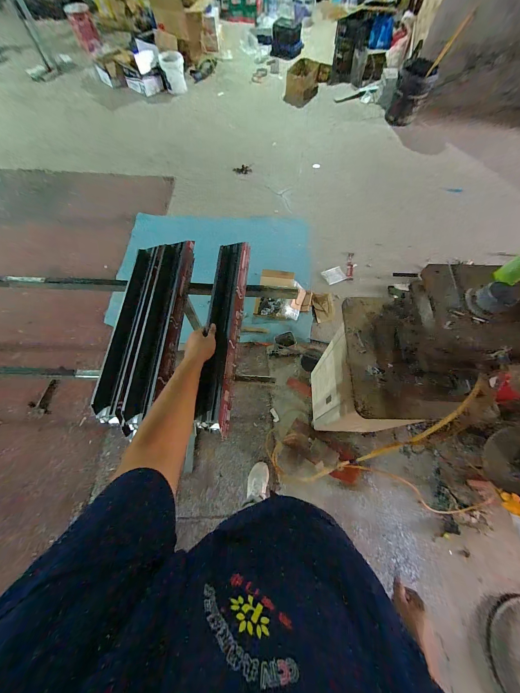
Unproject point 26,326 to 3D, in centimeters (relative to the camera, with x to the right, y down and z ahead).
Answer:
(-107.0, -9.6, 112.8)

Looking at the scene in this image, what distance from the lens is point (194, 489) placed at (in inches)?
55.28

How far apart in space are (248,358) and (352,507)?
105.9cm

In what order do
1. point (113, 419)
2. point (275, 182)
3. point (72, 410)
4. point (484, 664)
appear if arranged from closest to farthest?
point (113, 419)
point (72, 410)
point (484, 664)
point (275, 182)

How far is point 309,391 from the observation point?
160.7 cm

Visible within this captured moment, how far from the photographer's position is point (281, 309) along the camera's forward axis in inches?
70.85

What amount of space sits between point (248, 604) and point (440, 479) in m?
1.734

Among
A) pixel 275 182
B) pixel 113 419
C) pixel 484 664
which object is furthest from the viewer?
pixel 275 182

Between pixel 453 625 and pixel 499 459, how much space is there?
853 millimetres

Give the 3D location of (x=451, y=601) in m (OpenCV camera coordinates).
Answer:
(0.971, 1.287, 1.216)

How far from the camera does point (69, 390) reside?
2.997 ft

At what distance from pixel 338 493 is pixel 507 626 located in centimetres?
96.7

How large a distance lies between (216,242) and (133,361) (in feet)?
6.108

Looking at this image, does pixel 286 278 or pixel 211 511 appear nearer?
pixel 211 511

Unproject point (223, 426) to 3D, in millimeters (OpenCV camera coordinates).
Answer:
(-89, 195, 595)

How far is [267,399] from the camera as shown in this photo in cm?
156.0

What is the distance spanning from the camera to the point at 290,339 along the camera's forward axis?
67.40 inches

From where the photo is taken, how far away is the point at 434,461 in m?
1.430

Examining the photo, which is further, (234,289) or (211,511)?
(211,511)

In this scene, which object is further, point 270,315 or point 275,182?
point 275,182

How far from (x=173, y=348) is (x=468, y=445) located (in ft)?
5.176

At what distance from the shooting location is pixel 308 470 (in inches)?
54.74

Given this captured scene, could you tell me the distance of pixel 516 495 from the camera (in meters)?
1.063
